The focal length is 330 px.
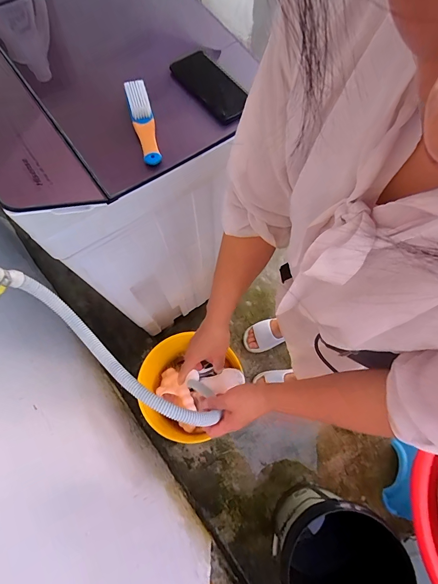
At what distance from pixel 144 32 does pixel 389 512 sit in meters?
1.79

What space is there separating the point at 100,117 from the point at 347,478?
1.68 m

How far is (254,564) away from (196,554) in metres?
0.38

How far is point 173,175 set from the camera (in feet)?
1.74

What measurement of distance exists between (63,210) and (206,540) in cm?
102.3

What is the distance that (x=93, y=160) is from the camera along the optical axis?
1456 mm

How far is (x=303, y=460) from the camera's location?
120.7 centimetres

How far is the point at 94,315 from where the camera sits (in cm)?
137.1

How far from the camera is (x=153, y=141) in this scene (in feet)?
1.75

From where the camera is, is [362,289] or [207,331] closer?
[362,289]

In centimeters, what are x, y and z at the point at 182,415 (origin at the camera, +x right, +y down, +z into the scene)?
(-5.3, 17.7, 47.0)

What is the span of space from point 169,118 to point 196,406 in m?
0.79

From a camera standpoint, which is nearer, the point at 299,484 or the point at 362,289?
the point at 362,289

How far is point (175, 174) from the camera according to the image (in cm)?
53.1

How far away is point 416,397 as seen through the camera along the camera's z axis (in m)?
0.33

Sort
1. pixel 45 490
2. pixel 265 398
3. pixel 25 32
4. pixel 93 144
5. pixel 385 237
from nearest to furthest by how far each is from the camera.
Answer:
pixel 385 237, pixel 265 398, pixel 45 490, pixel 25 32, pixel 93 144

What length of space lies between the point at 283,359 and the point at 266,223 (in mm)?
972

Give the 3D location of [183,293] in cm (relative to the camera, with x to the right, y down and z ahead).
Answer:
(-11.5, 0.5, 106.3)

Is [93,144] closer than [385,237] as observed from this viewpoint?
No

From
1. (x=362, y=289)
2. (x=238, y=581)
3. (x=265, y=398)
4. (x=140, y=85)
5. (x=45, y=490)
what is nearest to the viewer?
(x=362, y=289)

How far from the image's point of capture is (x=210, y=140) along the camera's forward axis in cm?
53.3

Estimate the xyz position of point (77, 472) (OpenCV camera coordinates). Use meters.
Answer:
(-0.358, 0.454, 0.821)

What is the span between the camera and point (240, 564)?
1081 mm
